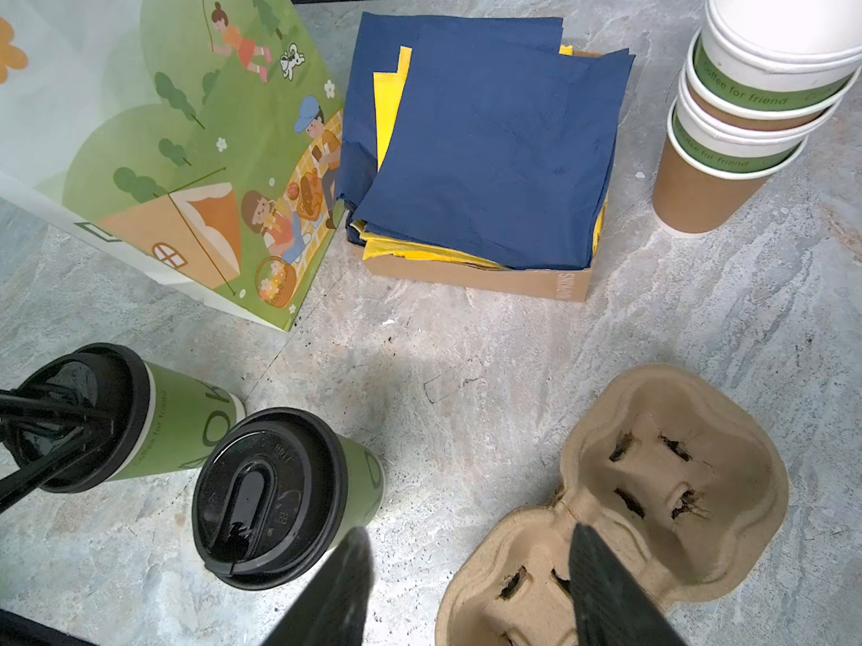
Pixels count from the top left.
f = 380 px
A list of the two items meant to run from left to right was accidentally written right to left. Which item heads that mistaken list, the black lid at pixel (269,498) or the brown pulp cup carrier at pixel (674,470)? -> The brown pulp cup carrier.
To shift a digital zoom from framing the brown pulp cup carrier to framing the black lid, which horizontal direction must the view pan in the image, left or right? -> Left.
